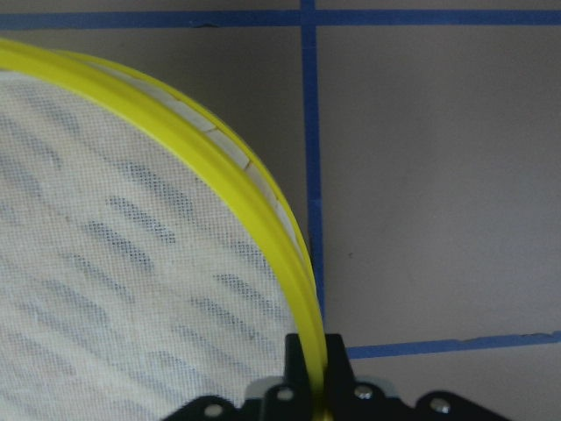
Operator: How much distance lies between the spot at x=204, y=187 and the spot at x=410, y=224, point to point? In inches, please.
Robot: About 7.6 in apart.
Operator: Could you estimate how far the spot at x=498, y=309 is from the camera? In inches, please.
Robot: Around 12.2 in.
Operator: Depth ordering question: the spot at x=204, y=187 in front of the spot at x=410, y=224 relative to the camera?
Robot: Yes.
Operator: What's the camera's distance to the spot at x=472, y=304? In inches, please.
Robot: It's roughly 12.1 in from the lens.
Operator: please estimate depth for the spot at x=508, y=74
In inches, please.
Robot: The camera is 11.1 in from the spot at x=508, y=74.
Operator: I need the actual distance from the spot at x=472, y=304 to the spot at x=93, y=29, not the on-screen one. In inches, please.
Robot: That's roughly 12.9 in.
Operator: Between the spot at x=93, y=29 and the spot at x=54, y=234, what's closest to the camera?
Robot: The closer one is the spot at x=54, y=234.
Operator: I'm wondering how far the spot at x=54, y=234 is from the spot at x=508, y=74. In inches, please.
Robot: Approximately 11.5 in.
